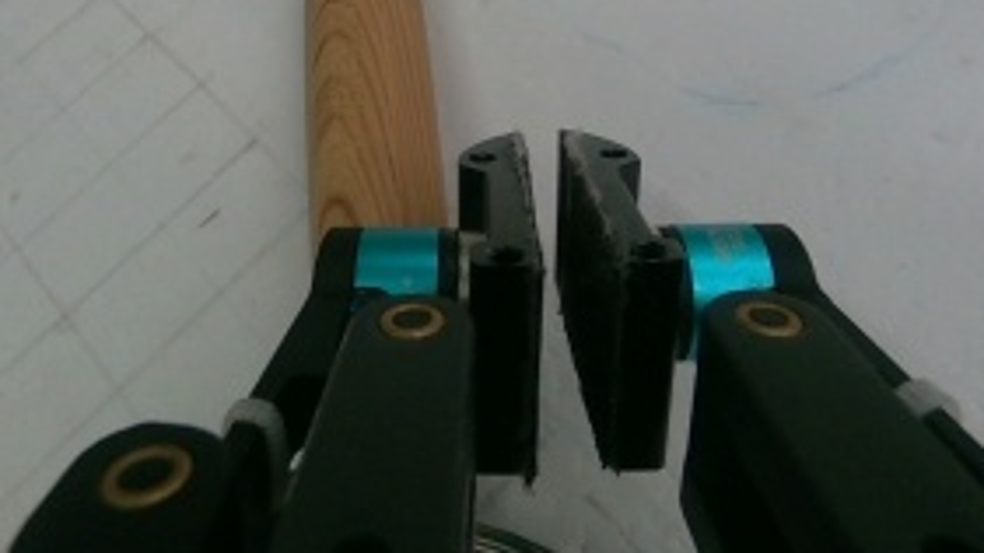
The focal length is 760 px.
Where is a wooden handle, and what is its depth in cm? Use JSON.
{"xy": [372, 106], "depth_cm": 13.1}
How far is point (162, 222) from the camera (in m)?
0.145
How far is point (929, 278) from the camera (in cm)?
11.8
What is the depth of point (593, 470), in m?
0.115
